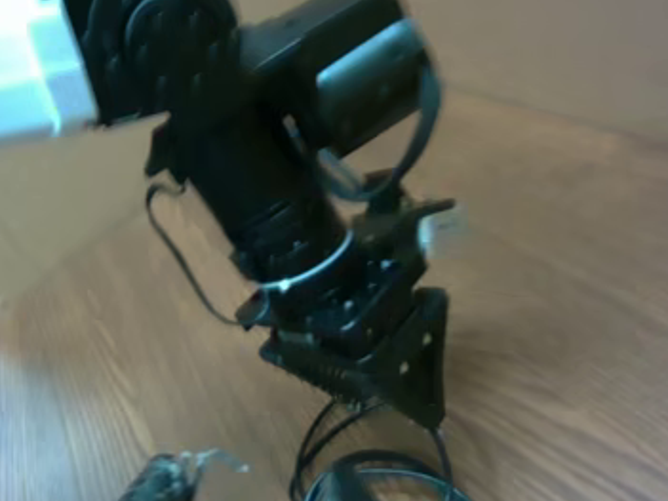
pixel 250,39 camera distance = 29.5 centimetres
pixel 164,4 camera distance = 23.0 centimetres
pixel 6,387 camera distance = 72.3 centimetres
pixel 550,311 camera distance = 51.4 centimetres
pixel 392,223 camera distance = 34.3 centimetres
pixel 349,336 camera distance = 29.2 centimetres
